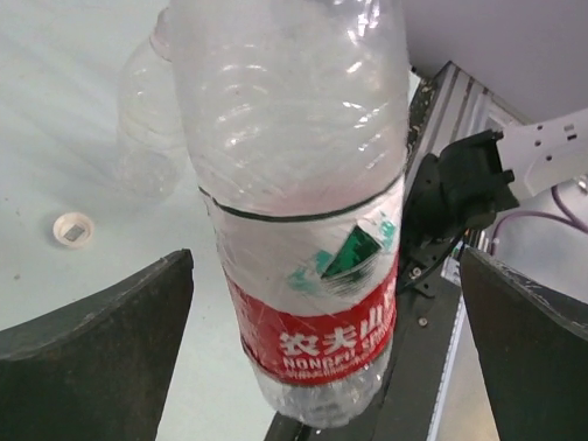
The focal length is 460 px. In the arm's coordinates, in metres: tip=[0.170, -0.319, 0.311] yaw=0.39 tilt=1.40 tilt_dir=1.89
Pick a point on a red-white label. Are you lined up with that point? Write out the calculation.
Red-white label: at (300, 349)
Where the gripper would land if it went straight down: (326, 258)
Gap right in the picture ≈ -0.003 m
Gap up in the picture ≈ -0.027 m
Picture right, in the arm's axes = (cos(yaw), sin(yaw)) = (cos(0.39), sin(0.39)) = (0.925, 0.380)
Picture up, in the arm's axes = (-sin(yaw), cos(yaw)) = (-0.380, 0.925)
Move = gap right × picture right + gap up × picture up = -0.003 × (0.925, 0.380) + (-0.027) × (-0.380, 0.925) = (0.007, -0.026) m
Goal = tip + move = (0.170, -0.319) + (0.007, -0.026) = (0.177, -0.345) m
Length of the move = √(0.007² + (-0.026)²) = 0.027 m
Lined up (within 0.02 m)? 0.027 ≥ 0.02, so no
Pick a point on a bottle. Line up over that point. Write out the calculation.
Bottle: at (293, 81)
Where the gripper would land if it went straight down: (326, 258)
Gap right in the picture ≈ -0.027 m
Gap up in the picture ≈ 0.028 m
Picture right, in the arm's axes = (cos(yaw), sin(yaw)) = (cos(0.39), sin(0.39)) = (0.925, 0.380)
Picture up, in the arm's axes = (-sin(yaw), cos(yaw)) = (-0.380, 0.925)
Move = gap right × picture right + gap up × picture up = -0.027 × (0.925, 0.380) + 0.028 × (-0.380, 0.925) = (-0.036, 0.016) m
Goal = tip + move = (0.170, -0.319) + (-0.036, 0.016) = (0.134, -0.303) m
Length of the move = √((-0.036)² + 0.016²) = 0.039 m
Lined up before the move (within 0.02 m)? 0.039 ≥ 0.02, so no
